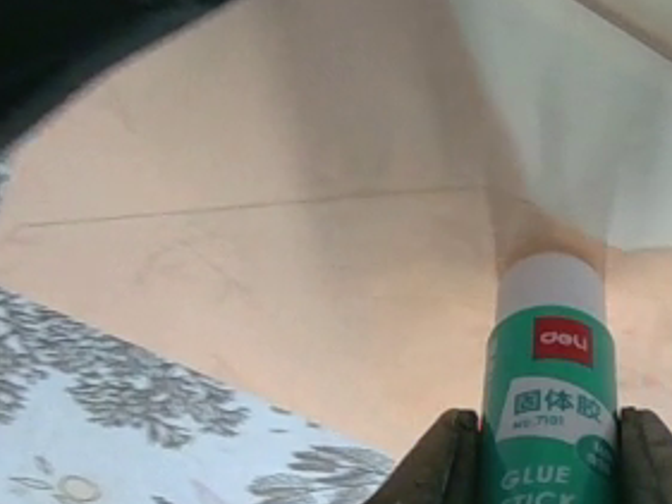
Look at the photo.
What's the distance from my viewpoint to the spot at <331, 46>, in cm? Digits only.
15.1
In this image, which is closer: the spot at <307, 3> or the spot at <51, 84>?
spot at <51, 84>
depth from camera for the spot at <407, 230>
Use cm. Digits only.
16.6
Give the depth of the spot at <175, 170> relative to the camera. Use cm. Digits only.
16.9
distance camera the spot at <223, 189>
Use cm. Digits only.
16.9
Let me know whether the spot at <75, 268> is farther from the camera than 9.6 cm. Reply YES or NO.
YES
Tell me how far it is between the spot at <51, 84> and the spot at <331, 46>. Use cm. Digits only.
4.4
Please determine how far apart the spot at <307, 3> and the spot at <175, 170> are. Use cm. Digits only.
3.6
